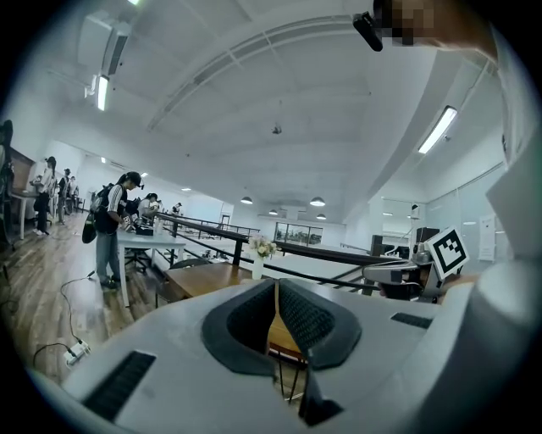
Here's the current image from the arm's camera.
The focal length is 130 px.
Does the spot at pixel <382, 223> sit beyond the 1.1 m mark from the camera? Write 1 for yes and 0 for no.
1
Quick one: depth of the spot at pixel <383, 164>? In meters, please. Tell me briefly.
Maybe 1.33 m.
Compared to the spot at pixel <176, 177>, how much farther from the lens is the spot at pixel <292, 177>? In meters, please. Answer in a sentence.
The spot at pixel <292, 177> sits 1.29 m further back.
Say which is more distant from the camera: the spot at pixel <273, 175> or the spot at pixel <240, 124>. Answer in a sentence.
The spot at pixel <273, 175> is the farther one.
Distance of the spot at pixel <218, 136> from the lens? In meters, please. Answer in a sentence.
That's 3.09 m.
